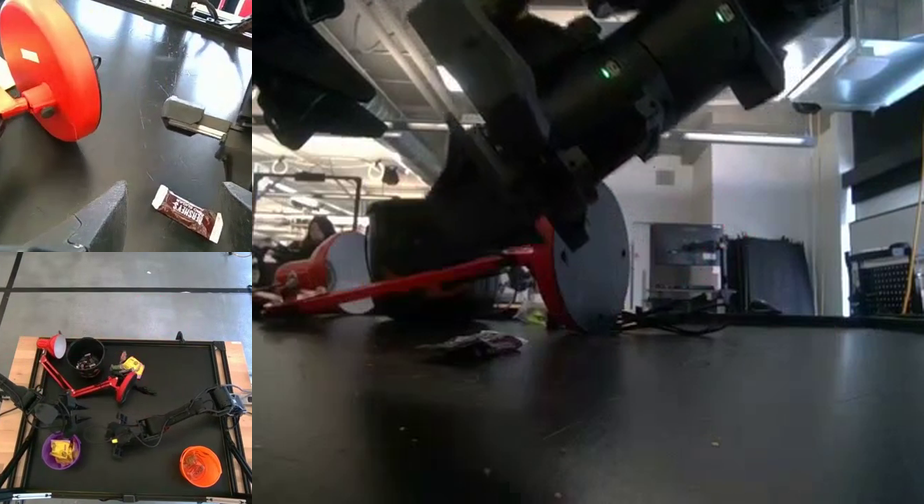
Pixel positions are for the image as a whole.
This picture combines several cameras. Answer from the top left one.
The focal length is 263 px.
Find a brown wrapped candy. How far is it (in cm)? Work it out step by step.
Position in the image: (186, 212)
Endpoints: (154, 196), (221, 230)
Span in the image = sqrt((221 - 154)^2 + (230 - 196)^2) = 75 px
Physical span ≈ 7.8 cm
Depth = focal length * physical span / span in the image = 263 * 7.8 / 75 = 27.4 cm
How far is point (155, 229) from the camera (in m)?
0.26
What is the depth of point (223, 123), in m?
0.22
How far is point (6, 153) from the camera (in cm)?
28.5
